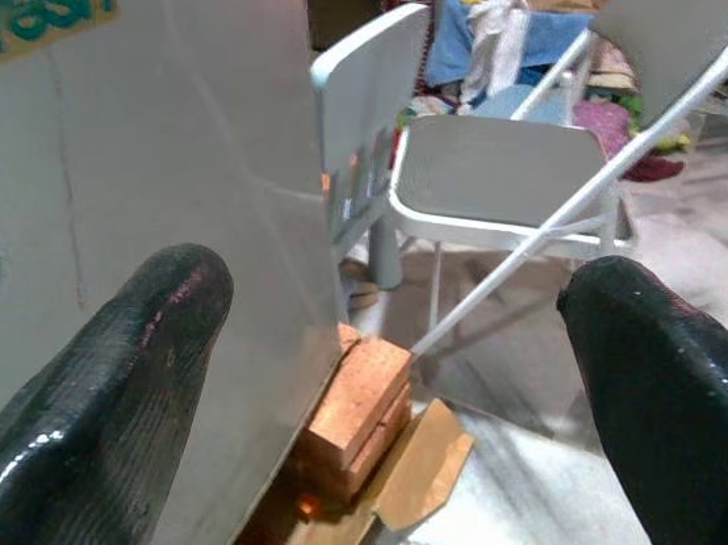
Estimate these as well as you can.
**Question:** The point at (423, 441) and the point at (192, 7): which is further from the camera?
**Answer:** the point at (423, 441)

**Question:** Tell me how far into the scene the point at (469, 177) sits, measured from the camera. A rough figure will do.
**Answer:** 89 cm

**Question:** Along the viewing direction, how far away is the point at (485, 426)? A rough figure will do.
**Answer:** 100 cm

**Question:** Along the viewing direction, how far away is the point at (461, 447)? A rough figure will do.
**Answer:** 95 cm

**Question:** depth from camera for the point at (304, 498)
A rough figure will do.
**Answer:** 88 cm

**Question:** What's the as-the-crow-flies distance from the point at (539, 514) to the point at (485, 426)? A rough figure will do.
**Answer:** 17 cm

